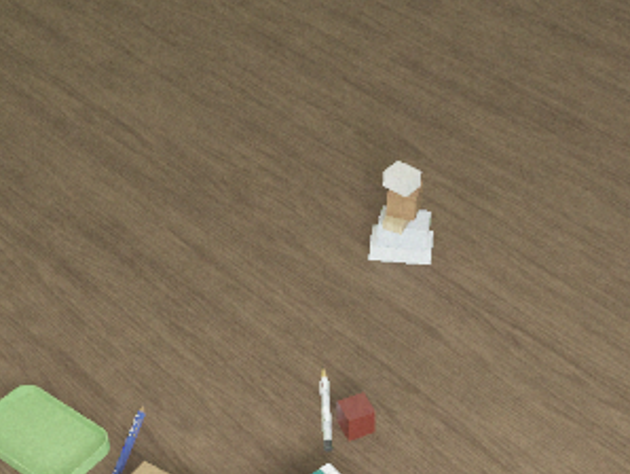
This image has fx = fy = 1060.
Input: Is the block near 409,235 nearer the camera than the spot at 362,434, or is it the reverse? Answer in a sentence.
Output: The spot at 362,434 is closer.
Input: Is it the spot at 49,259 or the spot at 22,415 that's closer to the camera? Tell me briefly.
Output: Closer: the spot at 22,415
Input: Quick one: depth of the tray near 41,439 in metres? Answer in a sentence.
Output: I'd say 1.33 m.
